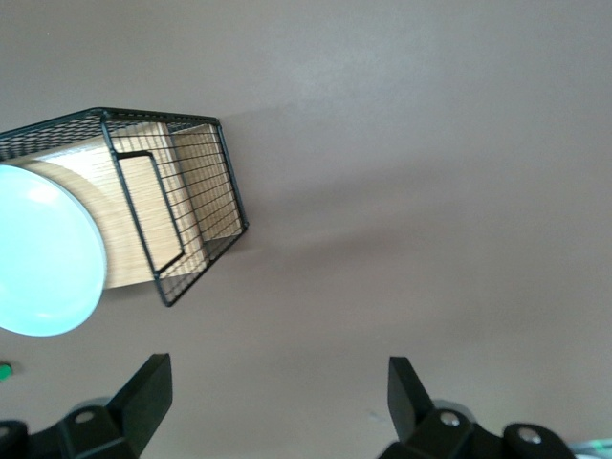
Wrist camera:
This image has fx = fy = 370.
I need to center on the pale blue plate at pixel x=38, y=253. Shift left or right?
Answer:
I'm going with left.
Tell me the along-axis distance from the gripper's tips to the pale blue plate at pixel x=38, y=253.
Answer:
That'd be 236 mm.
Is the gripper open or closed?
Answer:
The gripper is open.
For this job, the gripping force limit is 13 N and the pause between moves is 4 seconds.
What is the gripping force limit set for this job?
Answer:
13 N
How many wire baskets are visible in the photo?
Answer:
There is one wire basket visible.
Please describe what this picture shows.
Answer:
The picture shows a black wire basket holding light wooden pieces beside a pale blue round dish on a plain grey surface, with two black gripper fingers at the lower edge.
